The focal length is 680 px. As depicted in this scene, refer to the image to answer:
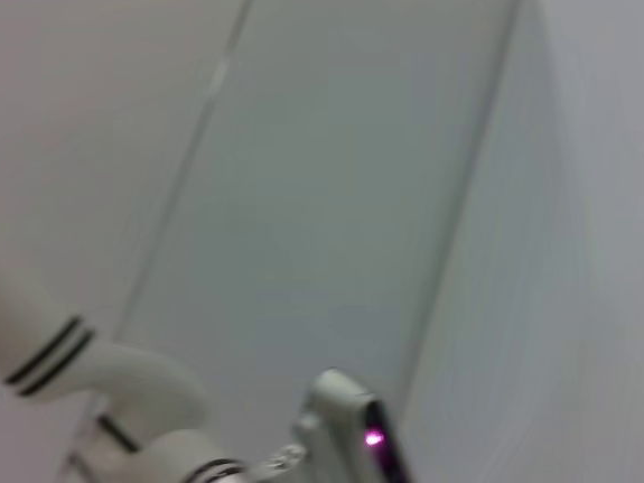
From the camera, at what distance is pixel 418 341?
2.747 feet

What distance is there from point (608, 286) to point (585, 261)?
0.043 m

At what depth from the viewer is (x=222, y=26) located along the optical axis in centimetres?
75.6

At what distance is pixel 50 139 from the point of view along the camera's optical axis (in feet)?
2.293

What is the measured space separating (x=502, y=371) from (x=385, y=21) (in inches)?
16.91

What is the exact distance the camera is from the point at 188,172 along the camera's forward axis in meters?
0.742

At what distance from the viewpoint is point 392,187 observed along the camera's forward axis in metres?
0.820

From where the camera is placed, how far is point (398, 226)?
0.824m

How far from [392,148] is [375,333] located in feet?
0.737

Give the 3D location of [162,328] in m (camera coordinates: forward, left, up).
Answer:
(0.729, 0.170, -0.094)

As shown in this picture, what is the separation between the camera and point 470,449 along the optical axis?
0.715m

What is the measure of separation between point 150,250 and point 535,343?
0.412 meters

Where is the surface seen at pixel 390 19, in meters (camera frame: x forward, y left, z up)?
(0.821, -0.082, 0.266)

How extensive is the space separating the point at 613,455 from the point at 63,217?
558 mm

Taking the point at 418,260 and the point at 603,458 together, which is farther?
the point at 418,260

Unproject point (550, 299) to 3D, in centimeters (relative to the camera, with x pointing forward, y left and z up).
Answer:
(68.7, -23.2, -5.9)

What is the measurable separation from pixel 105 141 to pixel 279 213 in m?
0.199

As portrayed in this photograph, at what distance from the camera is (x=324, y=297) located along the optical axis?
796 mm

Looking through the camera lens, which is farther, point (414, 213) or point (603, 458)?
point (414, 213)

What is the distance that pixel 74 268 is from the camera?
69.8cm
